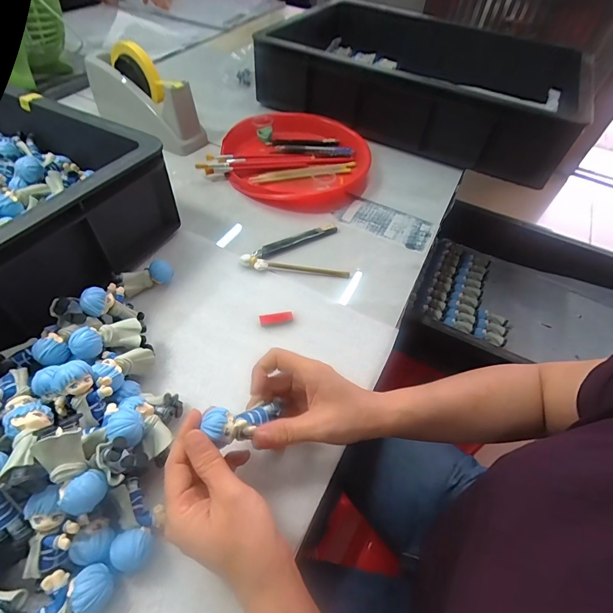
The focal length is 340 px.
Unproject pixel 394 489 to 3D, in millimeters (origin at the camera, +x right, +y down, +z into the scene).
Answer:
(123, 255, 480)

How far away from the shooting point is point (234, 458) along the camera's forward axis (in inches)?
10.72

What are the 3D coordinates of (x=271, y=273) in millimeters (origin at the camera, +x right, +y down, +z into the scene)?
(-44, -41, 436)

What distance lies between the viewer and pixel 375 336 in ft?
1.290

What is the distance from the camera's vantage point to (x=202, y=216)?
1.659 ft

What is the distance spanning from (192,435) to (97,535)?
3.77 inches

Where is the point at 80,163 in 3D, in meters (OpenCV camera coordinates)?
(-0.304, -0.192, 0.463)

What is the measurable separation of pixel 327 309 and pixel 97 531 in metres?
0.289

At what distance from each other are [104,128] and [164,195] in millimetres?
93

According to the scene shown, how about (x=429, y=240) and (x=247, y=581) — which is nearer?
(x=247, y=581)

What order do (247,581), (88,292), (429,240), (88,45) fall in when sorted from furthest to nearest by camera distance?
(88,45), (429,240), (88,292), (247,581)

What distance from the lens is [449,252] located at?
2.853ft

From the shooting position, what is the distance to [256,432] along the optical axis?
264mm

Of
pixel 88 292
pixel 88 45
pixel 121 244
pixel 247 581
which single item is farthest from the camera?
pixel 88 45

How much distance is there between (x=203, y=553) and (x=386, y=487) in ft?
1.118

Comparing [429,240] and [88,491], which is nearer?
[88,491]

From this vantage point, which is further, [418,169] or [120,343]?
[418,169]

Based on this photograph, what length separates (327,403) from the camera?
0.273m

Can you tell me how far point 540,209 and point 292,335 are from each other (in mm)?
2026

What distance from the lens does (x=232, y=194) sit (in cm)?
54.5

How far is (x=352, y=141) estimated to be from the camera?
24.12 inches

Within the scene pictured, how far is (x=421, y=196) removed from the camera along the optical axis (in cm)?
58.9

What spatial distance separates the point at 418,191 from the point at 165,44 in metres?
0.789
